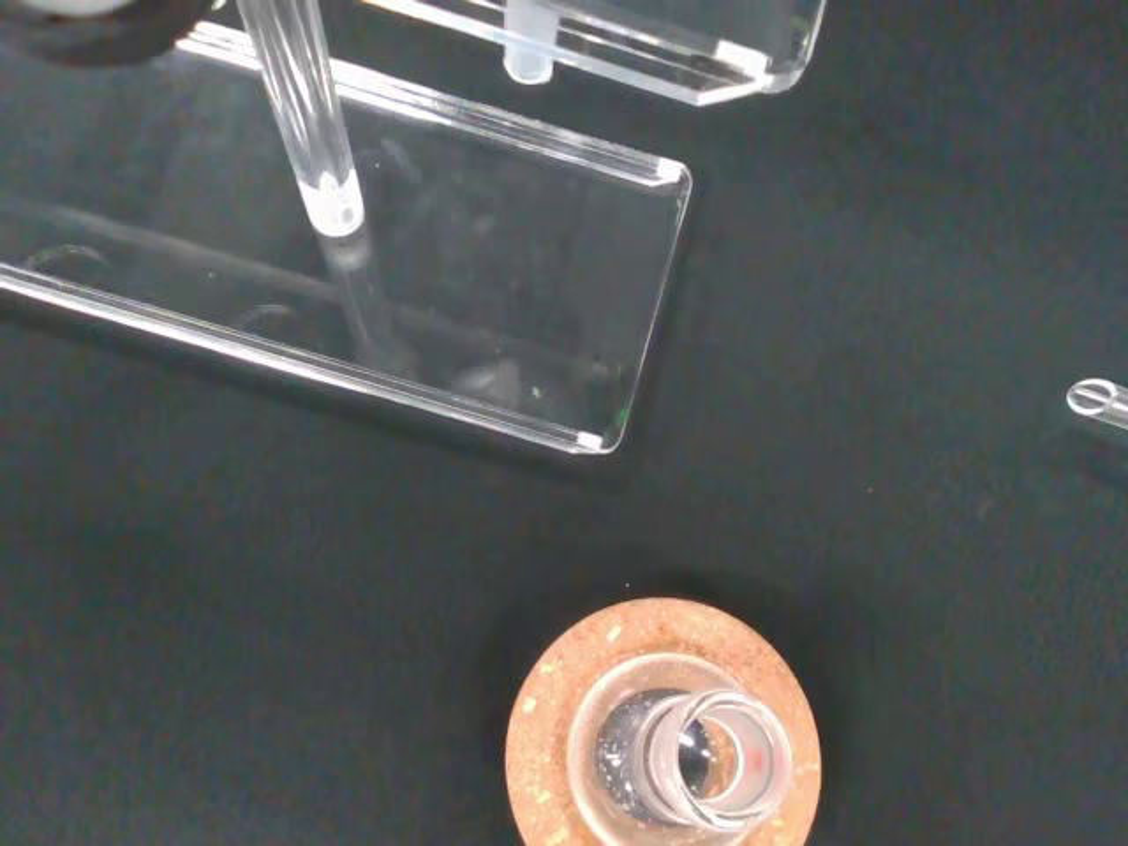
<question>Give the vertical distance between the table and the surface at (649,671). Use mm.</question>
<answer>28 millimeters</answer>
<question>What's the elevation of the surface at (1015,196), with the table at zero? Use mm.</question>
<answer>0 millimeters</answer>
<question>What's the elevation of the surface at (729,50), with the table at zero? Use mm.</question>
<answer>172 millimeters</answer>
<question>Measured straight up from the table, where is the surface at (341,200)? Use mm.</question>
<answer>24 millimeters</answer>
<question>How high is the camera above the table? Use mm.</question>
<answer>299 millimeters</answer>
